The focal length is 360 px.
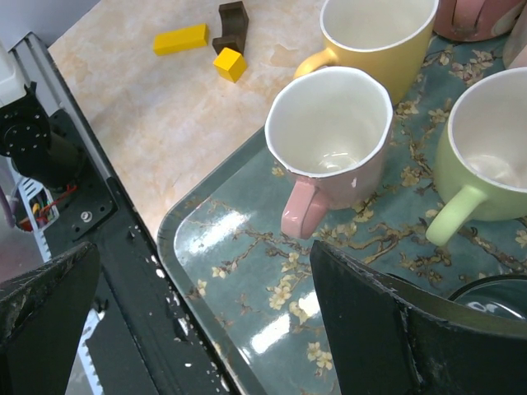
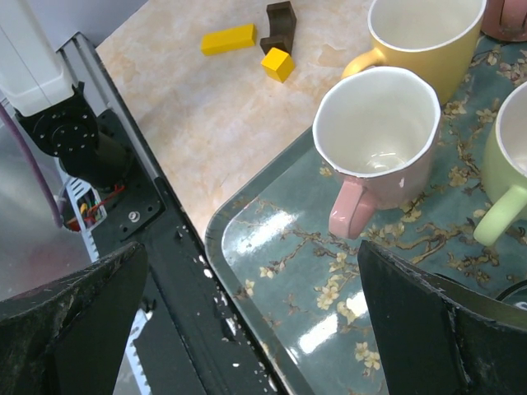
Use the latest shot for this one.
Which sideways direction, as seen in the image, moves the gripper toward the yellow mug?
Right

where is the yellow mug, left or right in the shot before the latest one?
Right

